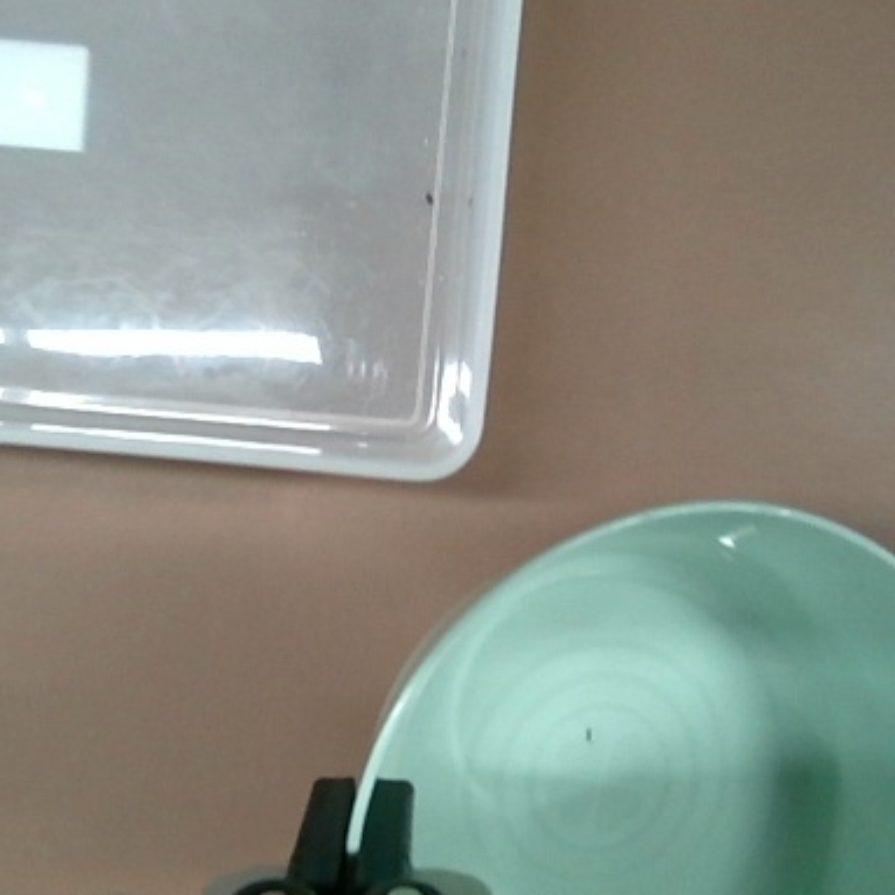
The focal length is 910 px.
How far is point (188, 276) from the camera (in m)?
0.315
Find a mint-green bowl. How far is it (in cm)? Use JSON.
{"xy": [713, 725], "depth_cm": 19.4}
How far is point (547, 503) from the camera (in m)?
0.321
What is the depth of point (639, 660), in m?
0.192
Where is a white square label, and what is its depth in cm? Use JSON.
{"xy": [22, 89], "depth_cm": 31.0}
